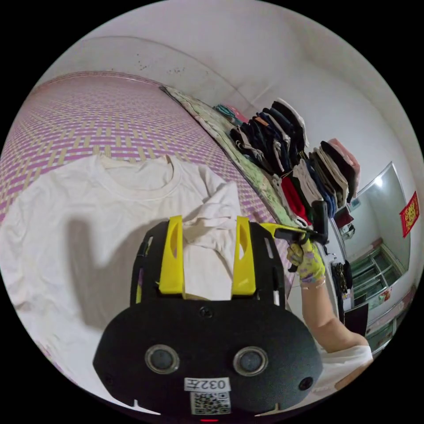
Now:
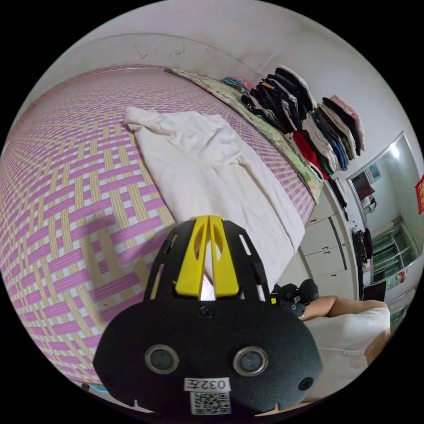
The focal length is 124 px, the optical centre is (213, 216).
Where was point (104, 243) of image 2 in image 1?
moved
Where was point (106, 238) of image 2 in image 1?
moved
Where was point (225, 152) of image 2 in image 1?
[195, 253]
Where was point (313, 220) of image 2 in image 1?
hidden
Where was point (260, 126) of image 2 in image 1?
[247, 170]
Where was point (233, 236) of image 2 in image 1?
moved
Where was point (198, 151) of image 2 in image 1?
hidden
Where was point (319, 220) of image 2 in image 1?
hidden
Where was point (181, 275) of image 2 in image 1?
moved
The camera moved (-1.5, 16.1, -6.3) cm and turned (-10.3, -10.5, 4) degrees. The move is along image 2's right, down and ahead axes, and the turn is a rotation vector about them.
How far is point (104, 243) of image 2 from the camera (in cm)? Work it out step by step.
Match in image 1: it moved, so can't triangulate
Depth by eye ~ 10.4 cm
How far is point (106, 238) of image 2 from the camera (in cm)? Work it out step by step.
Match in image 1: it moved, so can't triangulate
Depth by eye ~ 10.7 cm
